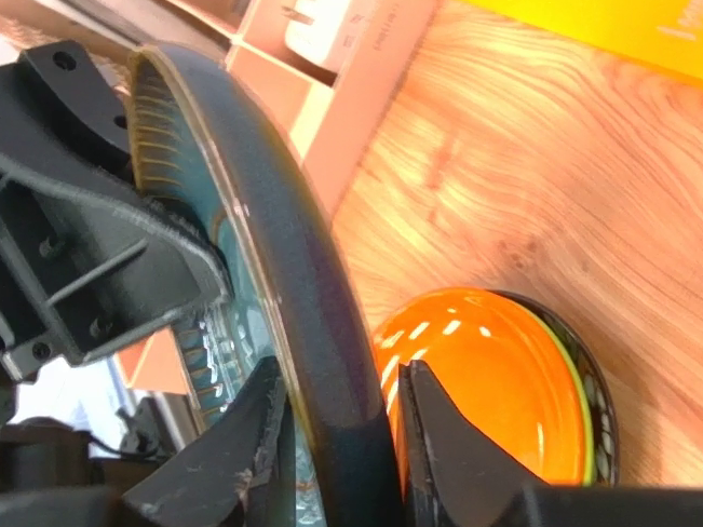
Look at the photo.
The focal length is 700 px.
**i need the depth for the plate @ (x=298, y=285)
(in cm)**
It's 9.7 cm away.

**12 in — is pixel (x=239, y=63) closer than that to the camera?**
No

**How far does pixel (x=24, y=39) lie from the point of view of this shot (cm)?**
55.4 cm.

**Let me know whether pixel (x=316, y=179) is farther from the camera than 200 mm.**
Yes

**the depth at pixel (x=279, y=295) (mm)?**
Pixel (x=279, y=295) sits about 96 mm away.

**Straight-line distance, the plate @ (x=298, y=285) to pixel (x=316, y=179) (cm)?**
About 38.6 cm apart.

